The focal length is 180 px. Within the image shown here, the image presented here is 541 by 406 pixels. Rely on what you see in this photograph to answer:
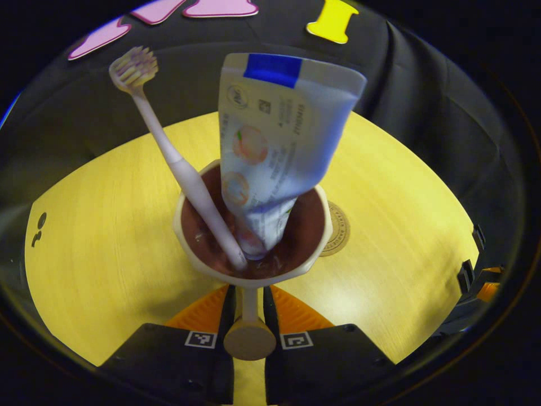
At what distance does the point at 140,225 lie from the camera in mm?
207

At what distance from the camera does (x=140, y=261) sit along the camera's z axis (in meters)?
0.177

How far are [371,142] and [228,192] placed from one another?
1.451 feet

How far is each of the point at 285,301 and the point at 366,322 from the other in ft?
0.507

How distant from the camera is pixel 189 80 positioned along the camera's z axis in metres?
0.262

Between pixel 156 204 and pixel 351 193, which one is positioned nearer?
pixel 156 204

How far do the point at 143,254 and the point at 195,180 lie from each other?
17.9 cm

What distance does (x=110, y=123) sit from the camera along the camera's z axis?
231 mm

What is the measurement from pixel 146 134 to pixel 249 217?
42.4 cm

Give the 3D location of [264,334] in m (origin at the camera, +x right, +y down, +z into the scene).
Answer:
(-0.001, 0.072, 0.065)

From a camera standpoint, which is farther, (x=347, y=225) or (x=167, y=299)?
(x=347, y=225)

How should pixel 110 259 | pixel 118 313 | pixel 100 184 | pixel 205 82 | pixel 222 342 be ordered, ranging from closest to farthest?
pixel 222 342 < pixel 118 313 < pixel 110 259 < pixel 100 184 < pixel 205 82

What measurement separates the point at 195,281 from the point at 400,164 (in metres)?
0.483

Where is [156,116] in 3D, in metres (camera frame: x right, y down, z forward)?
(-0.246, -0.225, 0.301)

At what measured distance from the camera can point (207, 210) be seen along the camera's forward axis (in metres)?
0.099

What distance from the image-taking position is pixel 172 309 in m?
0.150

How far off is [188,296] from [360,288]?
0.688ft

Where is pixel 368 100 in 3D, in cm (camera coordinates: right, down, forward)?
(42.5, -48.3, 55.3)

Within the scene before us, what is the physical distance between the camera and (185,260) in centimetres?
19.0

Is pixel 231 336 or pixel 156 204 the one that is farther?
pixel 156 204

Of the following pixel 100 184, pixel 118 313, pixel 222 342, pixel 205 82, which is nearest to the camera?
pixel 222 342

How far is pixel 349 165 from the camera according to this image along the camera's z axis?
316mm

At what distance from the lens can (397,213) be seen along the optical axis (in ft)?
0.845
